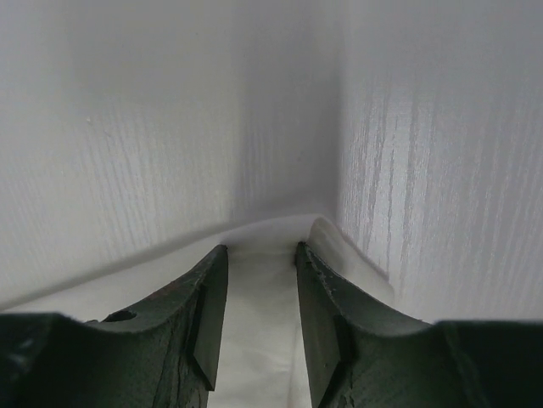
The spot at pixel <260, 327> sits 16.5cm from the camera.
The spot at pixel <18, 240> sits 17.0cm from the camera.
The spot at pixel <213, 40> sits 12.2cm from the camera.
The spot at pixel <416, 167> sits 13.2cm from the camera.
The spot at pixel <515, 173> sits 12.8cm from the camera.
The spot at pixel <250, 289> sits 15.8cm from the camera.
